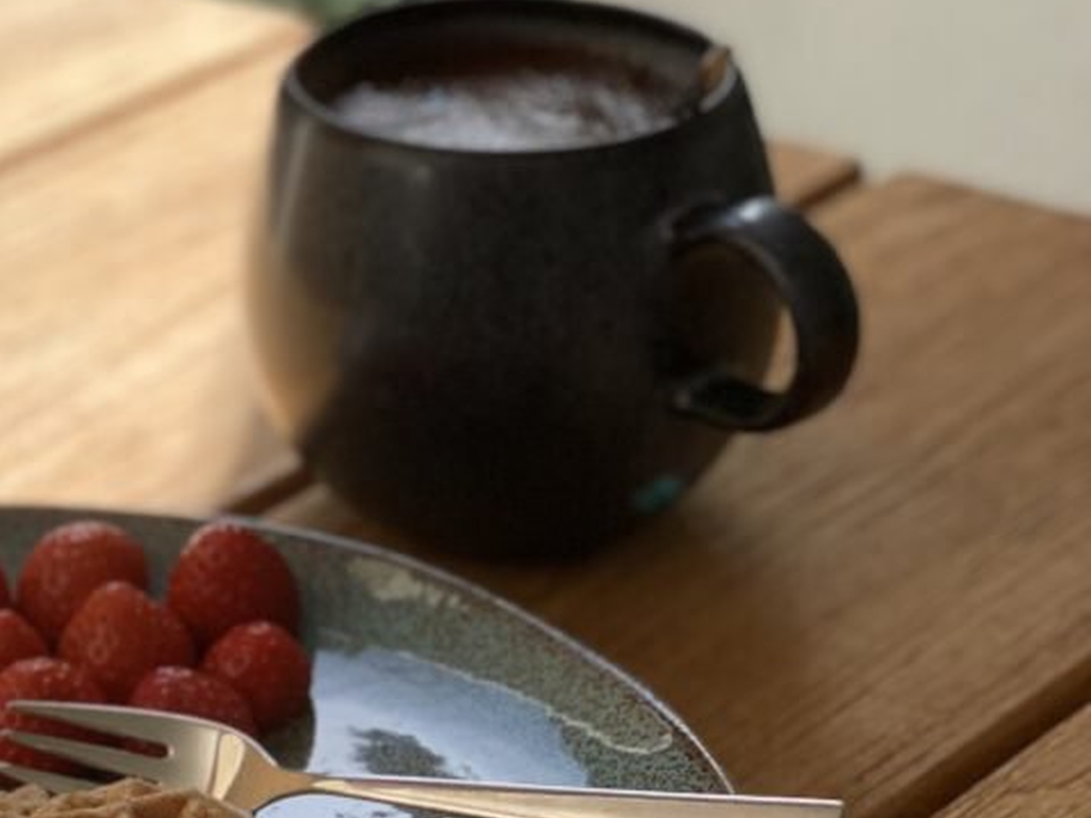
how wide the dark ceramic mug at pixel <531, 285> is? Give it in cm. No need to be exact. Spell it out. eleven centimetres
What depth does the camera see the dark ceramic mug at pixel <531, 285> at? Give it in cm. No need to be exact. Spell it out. eighty centimetres
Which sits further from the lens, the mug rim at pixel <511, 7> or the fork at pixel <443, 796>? the mug rim
